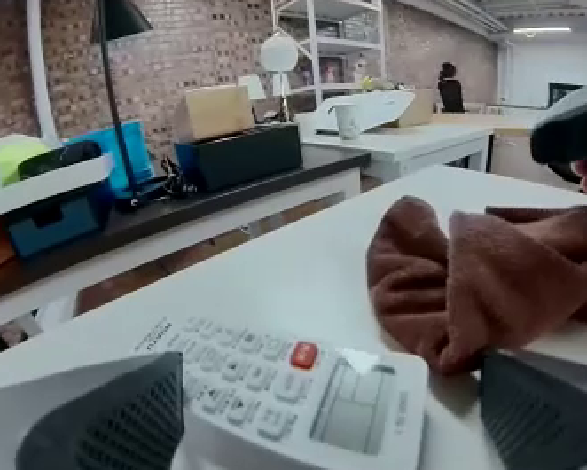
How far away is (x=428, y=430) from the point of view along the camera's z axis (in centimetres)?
8.3

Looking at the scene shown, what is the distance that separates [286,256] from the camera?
0.724 feet

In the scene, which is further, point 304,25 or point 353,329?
point 304,25

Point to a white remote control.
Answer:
(291, 398)

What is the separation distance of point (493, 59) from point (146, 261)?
312.75 inches

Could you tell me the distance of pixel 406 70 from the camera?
3.510 metres

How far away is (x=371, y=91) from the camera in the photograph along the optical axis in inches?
39.11

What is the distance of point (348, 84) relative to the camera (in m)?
2.289

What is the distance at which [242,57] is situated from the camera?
229.7cm

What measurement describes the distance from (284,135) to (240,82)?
1510 millimetres

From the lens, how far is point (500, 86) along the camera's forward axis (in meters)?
4.734

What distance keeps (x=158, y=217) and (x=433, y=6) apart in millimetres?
5263

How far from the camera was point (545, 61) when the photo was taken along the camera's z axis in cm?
352.1

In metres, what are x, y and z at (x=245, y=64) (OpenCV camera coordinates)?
(-0.500, -1.626, 2.339)

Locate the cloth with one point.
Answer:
(490, 282)

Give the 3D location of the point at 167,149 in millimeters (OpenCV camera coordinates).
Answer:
(-1135, -744, 2282)

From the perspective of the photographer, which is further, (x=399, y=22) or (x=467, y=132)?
(x=399, y=22)

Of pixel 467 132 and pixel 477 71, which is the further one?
pixel 477 71

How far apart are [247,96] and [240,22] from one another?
246.5cm
